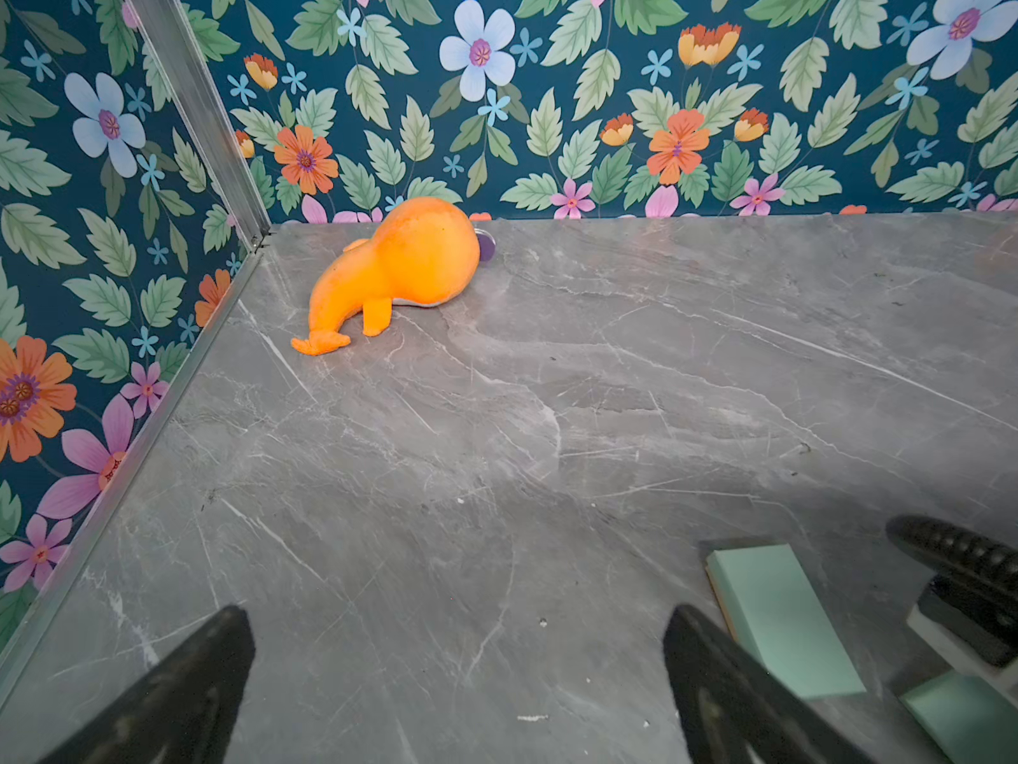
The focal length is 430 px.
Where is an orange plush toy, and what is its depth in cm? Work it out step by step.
Location: (415, 263)
Opposite edges: (301, 352), (468, 217)
Span in pixels = √((468 - 301)² + (352 - 217)²) = 215 px
Real span ≈ 22.0 cm
Distance from the camera = focal length × real span / span in pixels = 430 × 22.0 / 215 = 44.0 cm
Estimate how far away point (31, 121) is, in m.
0.374
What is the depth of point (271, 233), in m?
0.628
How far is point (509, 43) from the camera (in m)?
0.474
